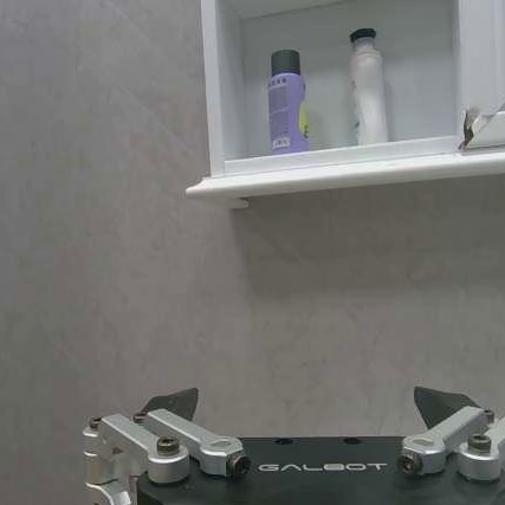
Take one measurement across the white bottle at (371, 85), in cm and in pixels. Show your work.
Physical span ≈ 3.5 cm
Edge pixels: (352, 87), (383, 85)
Apparent span = √((383 - 352)² + (87 - 85)²) = 31 px
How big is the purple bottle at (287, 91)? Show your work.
Physical span ≈ 11.5 cm
Edge pixels: (285, 50), (290, 152)
Apparent span = √((290 - 285)² + (152 - 50)²) = 102 px
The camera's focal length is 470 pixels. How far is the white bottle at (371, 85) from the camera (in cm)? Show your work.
Distance = focal length × physical span / apparent span = 470 × 3.5 / 31 = 53.1 cm
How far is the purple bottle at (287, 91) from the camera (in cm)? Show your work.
Distance = focal length × physical span / apparent span = 470 × 11.5 / 102 = 53.0 cm
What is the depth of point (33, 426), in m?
0.73
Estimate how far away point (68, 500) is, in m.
0.72
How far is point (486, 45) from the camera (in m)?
0.43
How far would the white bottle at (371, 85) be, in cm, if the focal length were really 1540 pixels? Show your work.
Distance = focal length × physical span / apparent span = 1540 × 3.5 / 31 = 173.9 cm
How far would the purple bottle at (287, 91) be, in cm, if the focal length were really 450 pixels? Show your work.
Distance = focal length × physical span / apparent span = 450 × 11.5 / 102 = 50.7 cm
